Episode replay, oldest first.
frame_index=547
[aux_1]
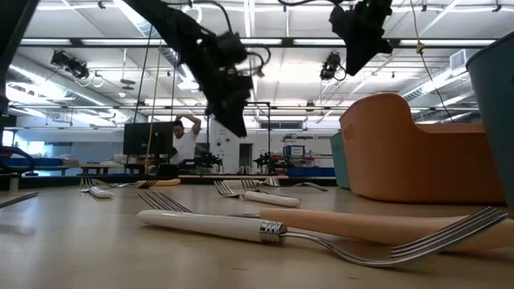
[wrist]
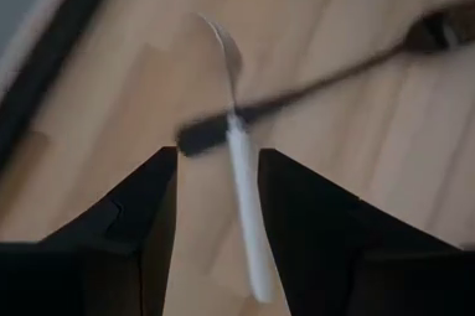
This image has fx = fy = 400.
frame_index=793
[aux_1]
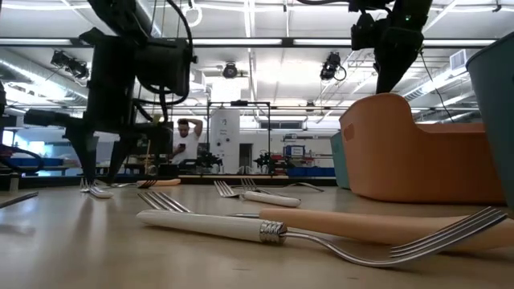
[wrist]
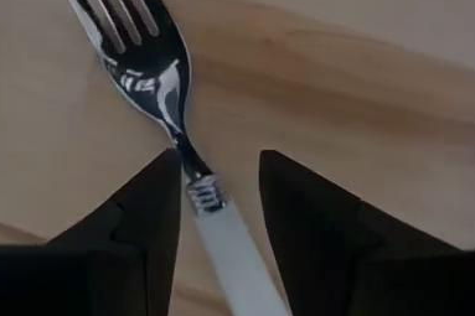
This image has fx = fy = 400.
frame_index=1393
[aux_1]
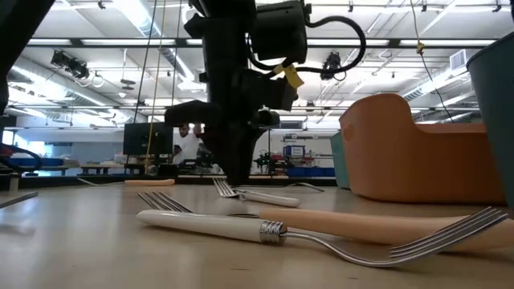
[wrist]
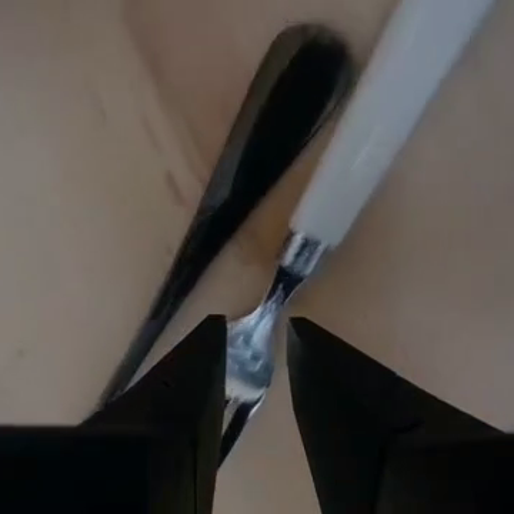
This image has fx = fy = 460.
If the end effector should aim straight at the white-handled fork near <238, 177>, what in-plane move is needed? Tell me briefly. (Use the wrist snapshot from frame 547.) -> 0.6 inches right and 2.2 inches down, then it's aligned.
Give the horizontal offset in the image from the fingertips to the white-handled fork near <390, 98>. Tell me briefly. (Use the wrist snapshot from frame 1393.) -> 1.1 inches right, roughly.
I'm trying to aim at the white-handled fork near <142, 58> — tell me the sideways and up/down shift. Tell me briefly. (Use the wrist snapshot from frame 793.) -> Slide 0.9 inches left and 1.1 inches up.
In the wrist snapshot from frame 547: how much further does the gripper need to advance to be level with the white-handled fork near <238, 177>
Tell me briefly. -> Estimated 3.5 inches.
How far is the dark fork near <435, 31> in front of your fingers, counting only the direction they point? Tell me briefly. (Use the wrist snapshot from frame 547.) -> About 4.7 inches, forward only.
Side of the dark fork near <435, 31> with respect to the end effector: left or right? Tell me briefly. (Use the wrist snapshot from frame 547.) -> Pretty sure it's right.
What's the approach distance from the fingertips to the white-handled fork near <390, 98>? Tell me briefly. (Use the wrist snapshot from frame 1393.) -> Close to 0.7 inches.
